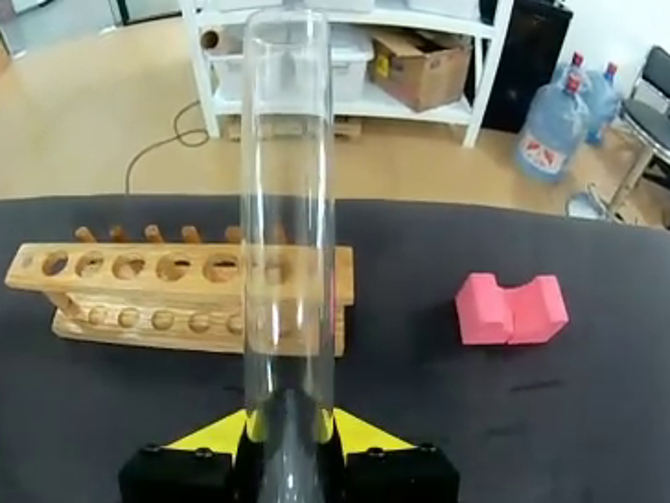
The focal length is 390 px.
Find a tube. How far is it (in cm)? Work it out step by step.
Pixel: (286, 124)
Opposite edges: (245, 335), (334, 335)
Span in the image = 334 - 245 = 89 px
Real span ~ 2.2 cm
Depth = focal length * real span / span in the image = 390 * 2.2 / 89 = 9.6 cm
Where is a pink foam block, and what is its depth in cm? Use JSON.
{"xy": [529, 314], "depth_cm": 26.2}
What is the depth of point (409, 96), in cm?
141.0
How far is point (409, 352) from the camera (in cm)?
27.8
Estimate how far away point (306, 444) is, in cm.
9.1
